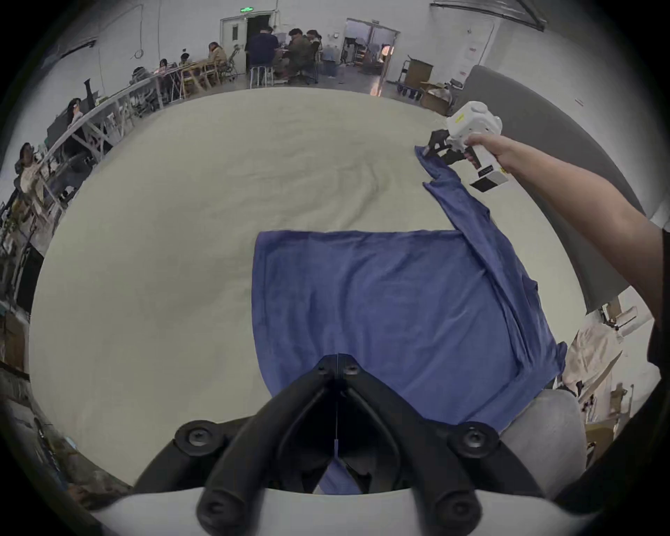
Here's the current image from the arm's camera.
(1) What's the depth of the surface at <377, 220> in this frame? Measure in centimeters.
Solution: 32 cm
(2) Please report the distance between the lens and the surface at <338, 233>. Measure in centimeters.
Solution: 29 cm
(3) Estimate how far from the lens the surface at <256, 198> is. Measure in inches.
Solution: 12 in
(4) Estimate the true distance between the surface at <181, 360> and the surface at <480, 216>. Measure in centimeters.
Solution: 61 cm
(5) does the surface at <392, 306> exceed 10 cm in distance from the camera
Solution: yes
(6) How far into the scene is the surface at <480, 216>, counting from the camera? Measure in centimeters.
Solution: 38 cm
